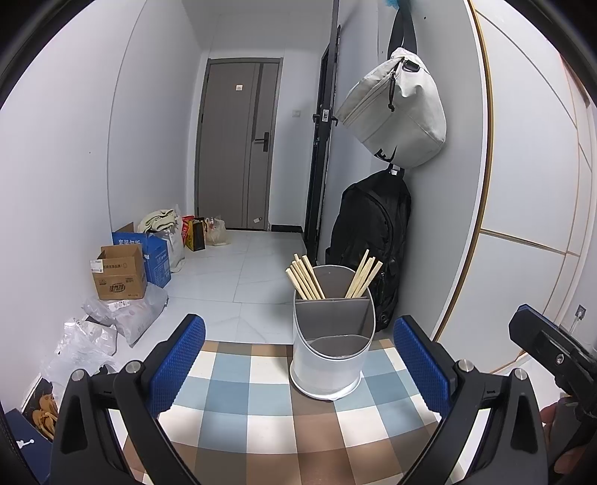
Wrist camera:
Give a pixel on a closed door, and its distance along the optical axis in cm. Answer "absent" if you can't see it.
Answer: (x=238, y=146), 222.5 centimeters
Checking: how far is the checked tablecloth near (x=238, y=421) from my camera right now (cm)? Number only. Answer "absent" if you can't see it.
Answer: 24.8
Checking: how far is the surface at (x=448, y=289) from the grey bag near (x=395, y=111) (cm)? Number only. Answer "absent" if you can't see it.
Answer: 36.7
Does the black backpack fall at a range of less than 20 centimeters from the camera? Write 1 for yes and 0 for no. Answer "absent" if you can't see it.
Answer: 0
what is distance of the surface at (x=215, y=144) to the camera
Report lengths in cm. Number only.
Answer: 218.4
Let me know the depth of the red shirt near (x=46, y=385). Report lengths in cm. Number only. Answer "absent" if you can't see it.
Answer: absent
